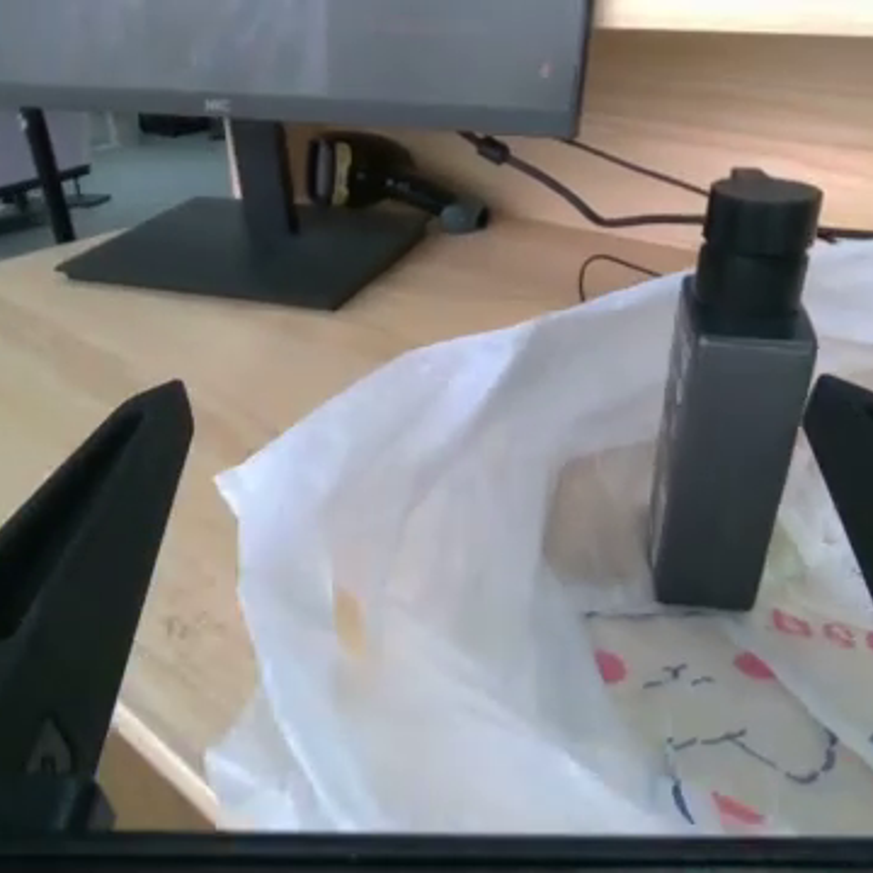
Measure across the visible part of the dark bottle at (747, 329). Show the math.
Actual span ≈ 13.8 cm
Endpoints: (704, 604), (771, 177)
Span in the image = √((771 - 704)² + (604 - 177)²) = 432 px
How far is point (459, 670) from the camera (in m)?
0.19
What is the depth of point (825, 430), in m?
0.12
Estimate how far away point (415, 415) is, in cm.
23.5
